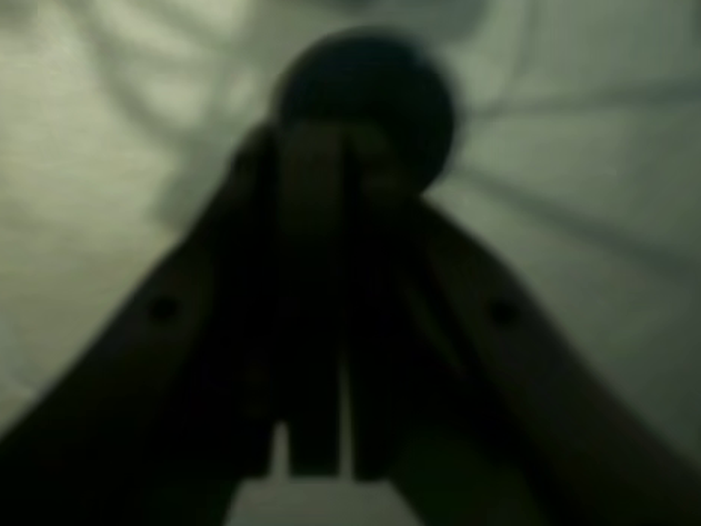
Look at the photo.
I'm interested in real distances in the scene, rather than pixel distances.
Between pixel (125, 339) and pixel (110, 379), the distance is 0.2 inches.
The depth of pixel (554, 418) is 2.7 inches.
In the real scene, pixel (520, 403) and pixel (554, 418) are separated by 0.1 inches, point to point.
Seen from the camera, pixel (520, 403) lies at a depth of 2.7 inches.
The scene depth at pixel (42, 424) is 2.7 inches.
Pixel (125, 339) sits 3.1 inches from the camera.
